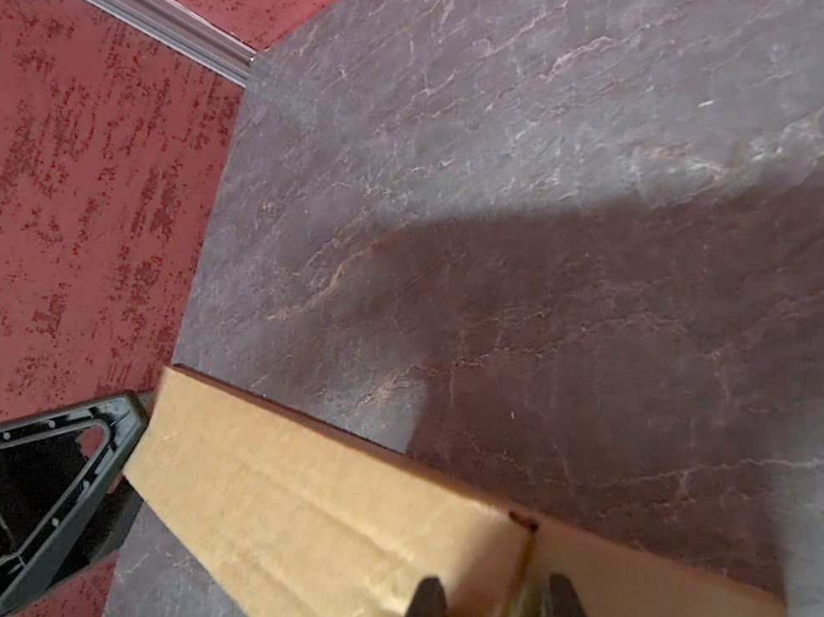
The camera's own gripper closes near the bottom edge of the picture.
* **required lateral move for the box near [316, 523]:** left
* **the box near [316, 523] offset from the jaw tips along pointing direction (centimeters):** 3.3
